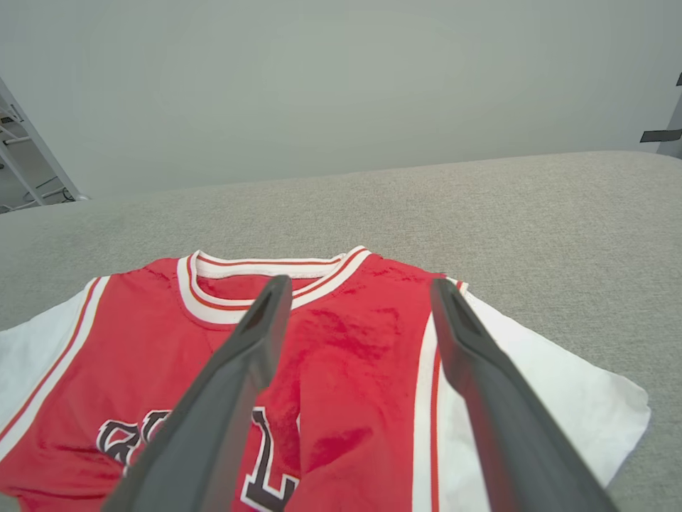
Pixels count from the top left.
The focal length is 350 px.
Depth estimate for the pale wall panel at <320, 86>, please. approx. 57.5 cm
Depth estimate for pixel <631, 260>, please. approx. 25.8 cm
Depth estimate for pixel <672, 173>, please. approx. 35.3 cm
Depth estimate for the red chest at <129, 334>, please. approx. 26.2 cm
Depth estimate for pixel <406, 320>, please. approx. 22.6 cm
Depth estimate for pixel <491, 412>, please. approx. 6.7 cm
